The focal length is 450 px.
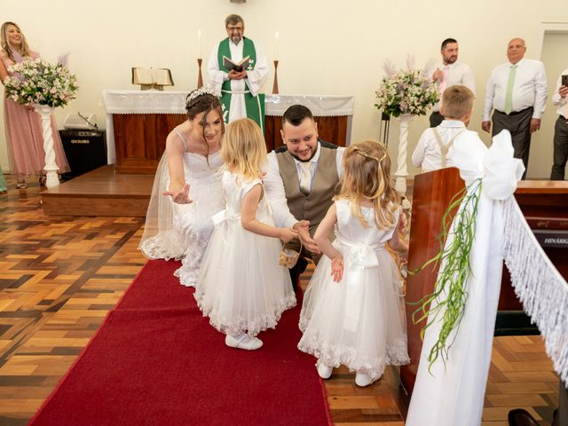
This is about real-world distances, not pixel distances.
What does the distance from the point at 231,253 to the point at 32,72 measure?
4602mm

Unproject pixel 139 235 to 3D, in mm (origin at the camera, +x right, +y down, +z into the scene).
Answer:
(-1431, 225, 4488)

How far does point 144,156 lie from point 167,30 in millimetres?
2407

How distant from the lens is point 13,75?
220 inches

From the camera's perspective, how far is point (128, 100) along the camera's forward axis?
244 inches

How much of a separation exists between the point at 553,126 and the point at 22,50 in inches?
335

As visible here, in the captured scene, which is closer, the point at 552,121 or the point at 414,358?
the point at 414,358

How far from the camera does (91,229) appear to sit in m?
4.67

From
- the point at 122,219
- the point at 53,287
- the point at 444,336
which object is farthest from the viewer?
the point at 122,219

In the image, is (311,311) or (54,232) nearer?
(311,311)

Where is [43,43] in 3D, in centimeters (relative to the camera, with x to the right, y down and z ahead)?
(-390, -275, 732)

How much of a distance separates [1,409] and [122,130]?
16.0 ft

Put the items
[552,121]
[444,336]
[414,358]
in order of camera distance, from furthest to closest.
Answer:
[552,121]
[414,358]
[444,336]

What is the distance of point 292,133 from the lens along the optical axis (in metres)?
2.54

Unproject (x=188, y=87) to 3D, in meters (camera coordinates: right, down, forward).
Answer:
(-1.61, -2.12, 7.64)

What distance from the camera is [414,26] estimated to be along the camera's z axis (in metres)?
7.55

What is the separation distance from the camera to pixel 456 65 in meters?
6.68

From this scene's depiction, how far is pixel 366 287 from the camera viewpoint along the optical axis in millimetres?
2061

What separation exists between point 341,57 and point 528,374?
6.38 meters

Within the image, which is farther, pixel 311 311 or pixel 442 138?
pixel 442 138

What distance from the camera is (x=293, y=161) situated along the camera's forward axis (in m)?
2.82

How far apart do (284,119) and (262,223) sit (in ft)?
2.09

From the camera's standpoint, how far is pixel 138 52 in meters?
7.46
